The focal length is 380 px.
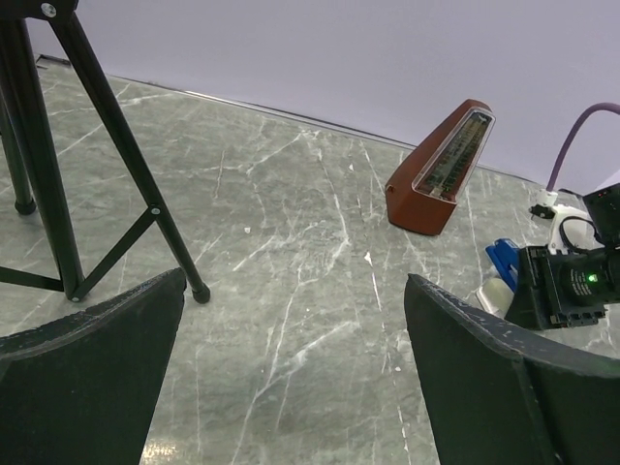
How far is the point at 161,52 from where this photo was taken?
62.8 cm

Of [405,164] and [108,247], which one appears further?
[405,164]

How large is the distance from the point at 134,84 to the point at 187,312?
426mm

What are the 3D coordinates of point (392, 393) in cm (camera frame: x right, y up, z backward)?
(9.6, -18.0, -42.9)

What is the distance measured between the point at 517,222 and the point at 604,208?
0.374 m

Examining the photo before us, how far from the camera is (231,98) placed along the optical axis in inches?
27.46

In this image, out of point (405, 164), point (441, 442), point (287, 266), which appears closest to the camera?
point (441, 442)

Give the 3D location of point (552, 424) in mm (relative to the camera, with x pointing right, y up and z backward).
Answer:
(38, -30, -58)

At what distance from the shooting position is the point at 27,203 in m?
0.405

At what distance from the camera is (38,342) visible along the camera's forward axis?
0.079 m

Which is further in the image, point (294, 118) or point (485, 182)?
point (485, 182)

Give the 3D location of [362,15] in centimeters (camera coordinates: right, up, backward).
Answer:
(8.7, 35.2, -60.2)

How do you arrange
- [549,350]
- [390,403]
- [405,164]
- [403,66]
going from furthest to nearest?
[403,66]
[405,164]
[390,403]
[549,350]

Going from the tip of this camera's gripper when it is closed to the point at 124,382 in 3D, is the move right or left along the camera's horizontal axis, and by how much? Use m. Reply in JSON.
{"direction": "left", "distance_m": 0.045}

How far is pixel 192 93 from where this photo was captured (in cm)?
65.8

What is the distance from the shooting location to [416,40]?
0.636 m

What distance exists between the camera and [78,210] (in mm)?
445

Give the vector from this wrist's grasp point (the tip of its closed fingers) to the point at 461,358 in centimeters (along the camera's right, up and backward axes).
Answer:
(4.3, -1.2, 5.8)

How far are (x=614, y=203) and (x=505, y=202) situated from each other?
40.7cm

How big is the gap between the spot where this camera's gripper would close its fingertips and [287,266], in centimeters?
34.4

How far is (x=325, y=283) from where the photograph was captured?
0.496 metres

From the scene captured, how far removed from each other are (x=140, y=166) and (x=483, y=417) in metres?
0.255

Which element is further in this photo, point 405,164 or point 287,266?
point 405,164

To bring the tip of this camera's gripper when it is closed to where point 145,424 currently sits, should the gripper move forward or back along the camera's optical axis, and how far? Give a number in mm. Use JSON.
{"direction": "back", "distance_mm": 33}

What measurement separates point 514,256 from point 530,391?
24.25 inches

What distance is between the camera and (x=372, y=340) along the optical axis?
18.26 inches

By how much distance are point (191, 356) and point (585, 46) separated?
794 mm
